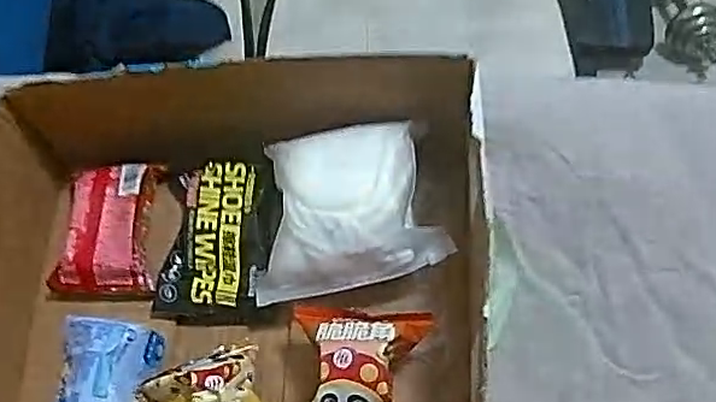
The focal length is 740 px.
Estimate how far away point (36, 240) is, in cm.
51.7
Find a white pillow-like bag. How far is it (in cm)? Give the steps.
Location: (347, 210)
Opposite edges: (326, 132), (358, 287)
Span in the image = √((358 − 326)² + (287 − 132)²) = 158 px
True span ≈ 10.1 cm
Depth = focal length × true span / span in the image = 740 × 10.1 / 158 = 47.3 cm
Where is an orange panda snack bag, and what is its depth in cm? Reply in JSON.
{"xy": [357, 389], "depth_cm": 40.7}
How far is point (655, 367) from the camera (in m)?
0.45
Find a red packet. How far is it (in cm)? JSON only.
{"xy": [106, 247], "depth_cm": 48.6}
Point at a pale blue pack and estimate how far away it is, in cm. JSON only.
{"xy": [103, 385], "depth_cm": 43.5}
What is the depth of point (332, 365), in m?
0.41
